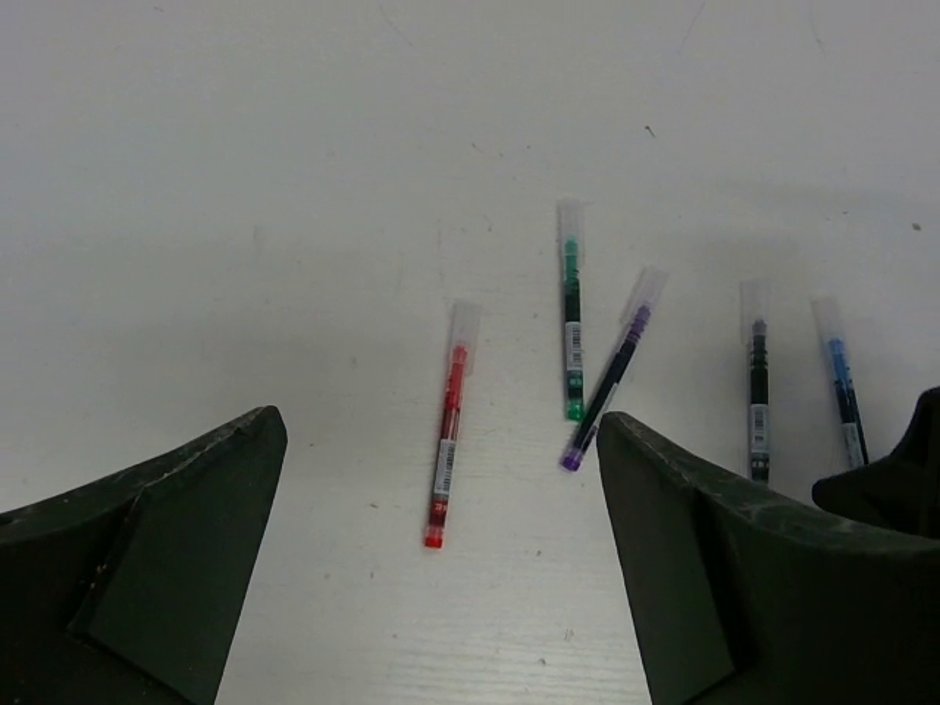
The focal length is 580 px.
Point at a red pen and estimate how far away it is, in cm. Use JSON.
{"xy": [464, 326], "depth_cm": 34.3}
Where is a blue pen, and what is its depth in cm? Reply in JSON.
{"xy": [827, 316], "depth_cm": 38.1}
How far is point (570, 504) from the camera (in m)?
0.328
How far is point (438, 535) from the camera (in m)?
0.308
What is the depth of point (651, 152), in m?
0.396
